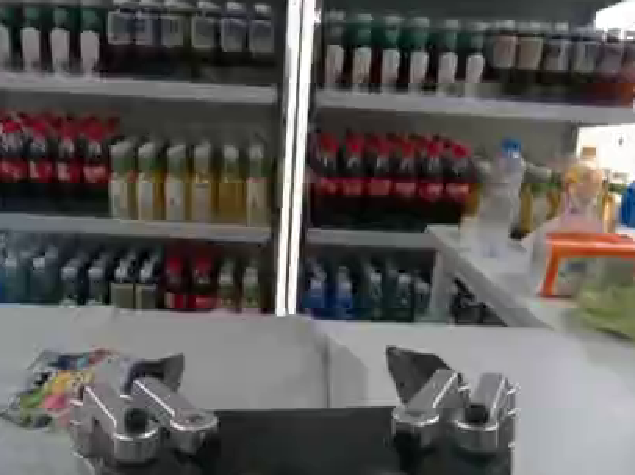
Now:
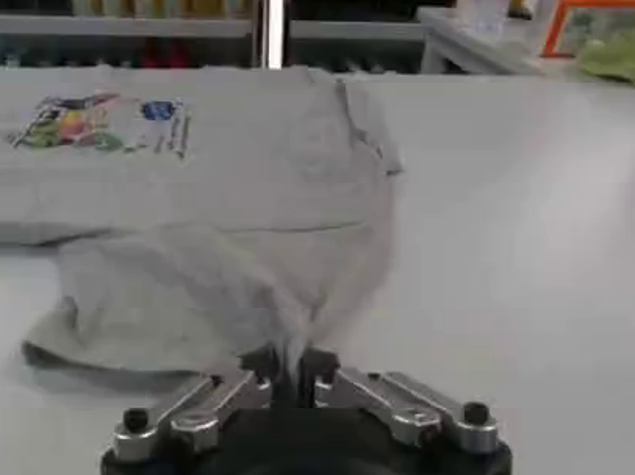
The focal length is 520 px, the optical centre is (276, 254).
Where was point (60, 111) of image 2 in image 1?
[50, 374]
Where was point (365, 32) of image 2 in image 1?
[378, 241]
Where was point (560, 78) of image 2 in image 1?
[558, 330]
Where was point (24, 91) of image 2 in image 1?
[26, 337]
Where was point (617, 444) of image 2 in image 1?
out of view
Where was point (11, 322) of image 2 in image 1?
out of view
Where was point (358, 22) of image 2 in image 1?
[372, 233]
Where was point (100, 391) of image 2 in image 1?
out of view
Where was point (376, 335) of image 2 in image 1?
out of view
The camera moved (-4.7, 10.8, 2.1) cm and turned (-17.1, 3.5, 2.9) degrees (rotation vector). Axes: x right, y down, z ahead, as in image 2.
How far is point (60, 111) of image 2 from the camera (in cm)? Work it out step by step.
In image 1: (50, 374)
Lens distortion: small
Without the rotation = (50, 374) rotated by (17.1, -3.5, -2.9) degrees = (20, 230)
Disparity in y = 230 - 111 = 119 px
Pixels from centre = 230 - 254 = -24 px
Depth = (focal length * move down - pixels from centre * move ahead) / disparity = (520 * 10.8 - (-24) * 2.1) / 119 = (5616 - (-50.4)) / 119 = 5666.4 / 119 = 47.6 cm
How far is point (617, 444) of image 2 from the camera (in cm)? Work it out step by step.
In image 1: out of view, so can't triangulate
Depth ~ 20.1 cm
